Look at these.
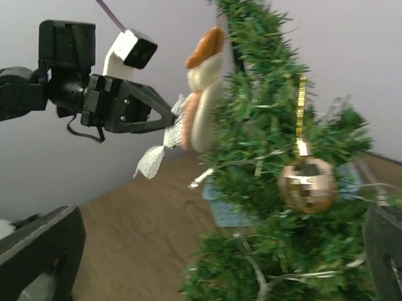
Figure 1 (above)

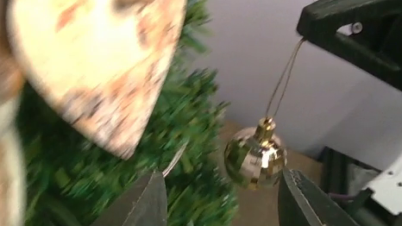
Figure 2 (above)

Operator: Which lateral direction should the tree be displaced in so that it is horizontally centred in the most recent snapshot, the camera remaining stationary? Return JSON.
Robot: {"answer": "right"}
